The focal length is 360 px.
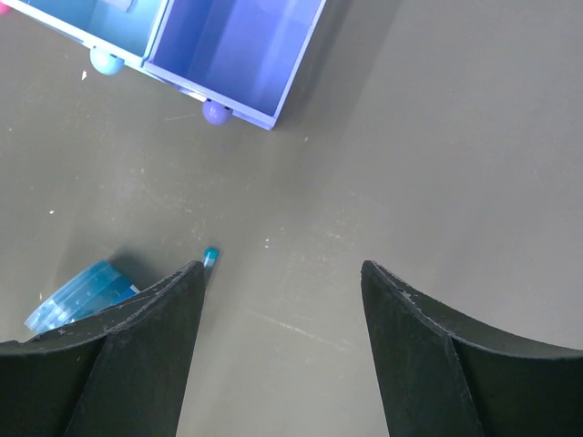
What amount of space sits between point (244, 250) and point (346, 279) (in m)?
0.09

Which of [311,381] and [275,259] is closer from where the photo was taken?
[275,259]

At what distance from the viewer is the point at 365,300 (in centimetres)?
14.2

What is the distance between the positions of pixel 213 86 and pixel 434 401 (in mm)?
243

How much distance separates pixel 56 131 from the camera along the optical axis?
265 mm

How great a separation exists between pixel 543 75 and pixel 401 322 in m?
0.27

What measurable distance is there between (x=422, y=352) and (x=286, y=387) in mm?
257

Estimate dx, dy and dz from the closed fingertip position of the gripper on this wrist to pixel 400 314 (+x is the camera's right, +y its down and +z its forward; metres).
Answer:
(0.034, 0.006, -0.050)

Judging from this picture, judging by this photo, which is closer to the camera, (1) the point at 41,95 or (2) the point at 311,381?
(1) the point at 41,95

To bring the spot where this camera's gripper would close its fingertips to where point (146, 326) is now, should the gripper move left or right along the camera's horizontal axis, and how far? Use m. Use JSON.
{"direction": "left", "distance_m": 0.032}

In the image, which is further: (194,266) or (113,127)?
(113,127)

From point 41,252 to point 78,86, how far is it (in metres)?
0.13

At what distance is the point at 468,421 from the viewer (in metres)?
0.07

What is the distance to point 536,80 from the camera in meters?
0.27

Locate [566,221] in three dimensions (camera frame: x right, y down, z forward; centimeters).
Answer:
(22.3, 0.0, 28.6)

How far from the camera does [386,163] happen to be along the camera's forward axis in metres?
0.27

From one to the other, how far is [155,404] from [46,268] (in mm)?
252

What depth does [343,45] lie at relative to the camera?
0.26m

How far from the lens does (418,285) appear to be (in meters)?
0.29

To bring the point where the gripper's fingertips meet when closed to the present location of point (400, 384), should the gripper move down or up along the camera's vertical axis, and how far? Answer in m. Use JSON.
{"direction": "down", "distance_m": 0.025}

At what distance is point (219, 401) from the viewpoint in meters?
0.31

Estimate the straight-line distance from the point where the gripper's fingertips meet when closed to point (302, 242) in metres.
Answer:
0.14

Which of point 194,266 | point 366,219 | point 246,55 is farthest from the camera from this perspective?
point 366,219

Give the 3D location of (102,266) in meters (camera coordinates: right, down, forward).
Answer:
(-0.136, 0.032, 0.255)

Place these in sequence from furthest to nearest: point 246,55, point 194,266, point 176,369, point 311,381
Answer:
point 311,381 > point 246,55 > point 194,266 > point 176,369

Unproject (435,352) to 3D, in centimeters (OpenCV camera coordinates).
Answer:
(3.1, 2.8, 7.5)

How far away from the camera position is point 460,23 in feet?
0.84
